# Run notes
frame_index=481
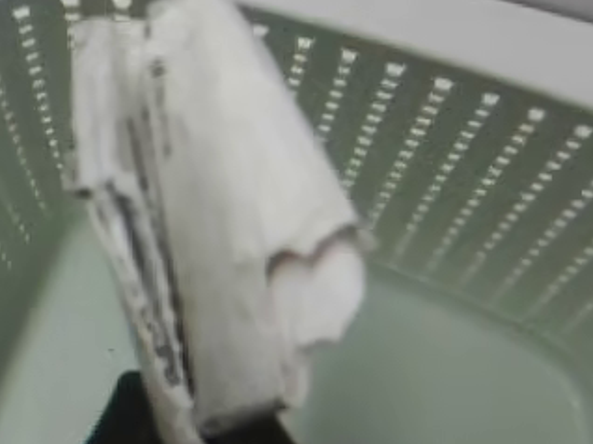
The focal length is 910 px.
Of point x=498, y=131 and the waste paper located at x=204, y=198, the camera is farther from point x=498, y=131.
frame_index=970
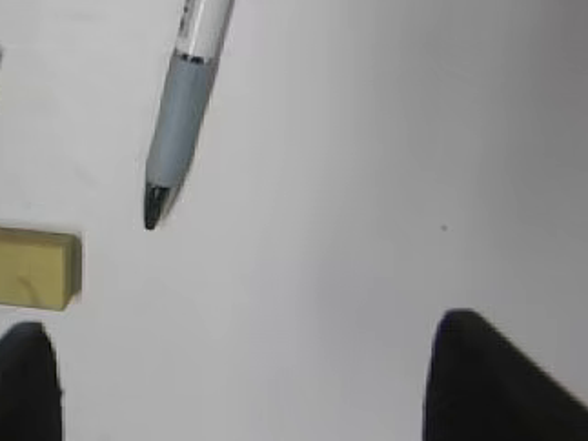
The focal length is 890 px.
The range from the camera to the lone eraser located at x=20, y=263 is 26.2 centimeters.
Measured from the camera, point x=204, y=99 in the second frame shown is 25.2 centimeters away.
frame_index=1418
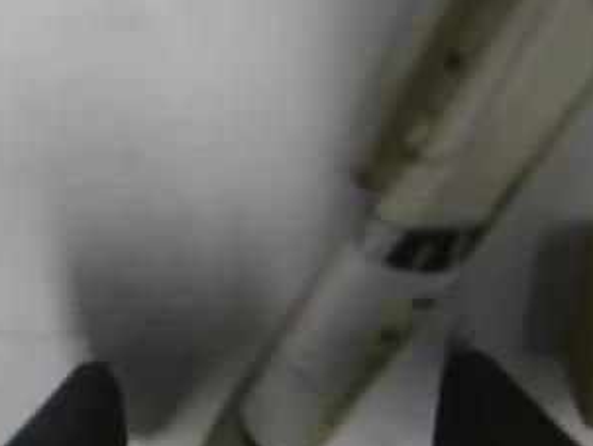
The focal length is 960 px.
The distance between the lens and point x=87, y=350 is 11.9 centimeters.
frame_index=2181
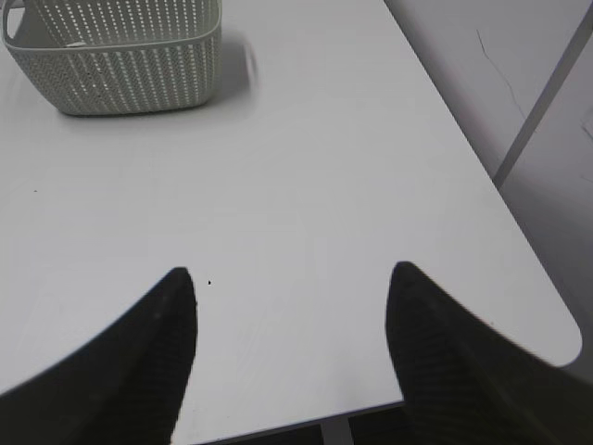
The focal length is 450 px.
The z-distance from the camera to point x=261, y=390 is 32.3 centimeters.
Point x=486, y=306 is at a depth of 36.4 centimeters.
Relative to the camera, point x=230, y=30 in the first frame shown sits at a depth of 10.2 centimeters.
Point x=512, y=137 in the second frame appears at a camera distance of 25.5 centimeters.
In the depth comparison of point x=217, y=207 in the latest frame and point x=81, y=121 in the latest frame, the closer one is point x=217, y=207 in the latest frame.
